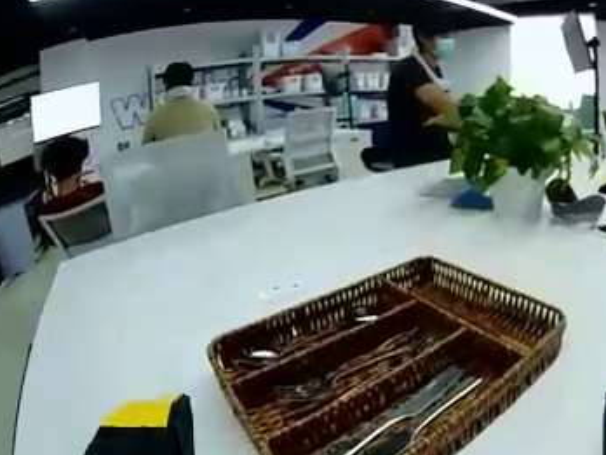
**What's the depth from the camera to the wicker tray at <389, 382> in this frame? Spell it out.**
Thirty-two centimetres

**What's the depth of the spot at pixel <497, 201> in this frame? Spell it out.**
Eighty-one centimetres

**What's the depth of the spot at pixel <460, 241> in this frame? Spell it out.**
Sixty-nine centimetres

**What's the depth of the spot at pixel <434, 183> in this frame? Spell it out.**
One hundred fifteen centimetres

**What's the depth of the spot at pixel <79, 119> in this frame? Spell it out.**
Two hundred fifty-two centimetres

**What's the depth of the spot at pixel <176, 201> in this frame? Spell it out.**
One hundred fifteen centimetres

